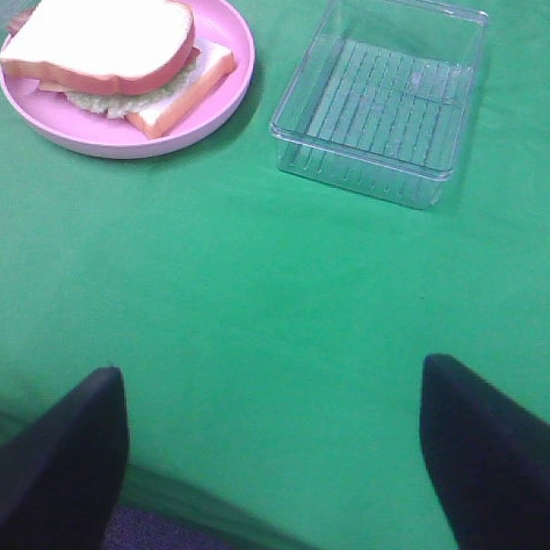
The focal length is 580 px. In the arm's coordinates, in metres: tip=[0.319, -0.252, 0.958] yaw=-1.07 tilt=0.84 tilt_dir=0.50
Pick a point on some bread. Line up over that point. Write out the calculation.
Bread: pixel (107, 44)
Going straight down, the gripper lands at: (254, 493)
Offset right in the image: about -0.117 m
Offset up in the image: about 0.322 m
Image right, in the arm's axes = (cos(yaw), sin(yaw)) = (cos(-1.07), sin(-1.07)) = (0.480, -0.877)
Image up, in the arm's axes = (-sin(yaw), cos(yaw)) = (0.877, 0.480)
Move = offset right * image right + offset up * image up = -0.117 * (0.480, -0.877) + 0.322 * (0.877, 0.480) = (0.226, 0.257) m
Target = tip + move = (0.319, -0.252) + (0.226, 0.257) = (0.545, 0.005) m
Distance to move = sqrt(0.226^2 + 0.257^2) = 0.342 m
Lined up to begin with (within 0.02 m)? 0.342 >= 0.02, so no
